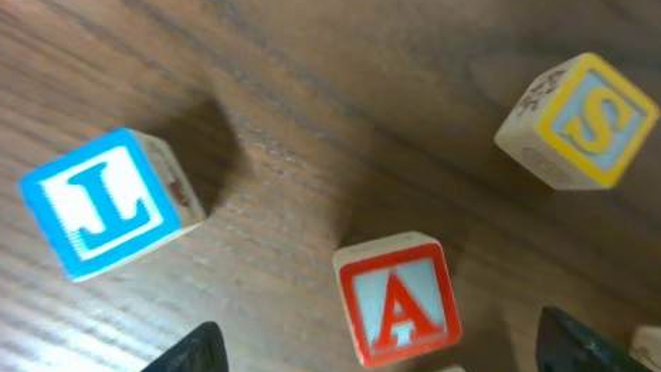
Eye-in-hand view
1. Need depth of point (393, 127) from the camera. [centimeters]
Roughly 15.5 cm from the viewpoint.
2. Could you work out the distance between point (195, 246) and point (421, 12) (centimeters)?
Looks like 10.9 cm.
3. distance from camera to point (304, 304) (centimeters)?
I'd say 15.3 cm.
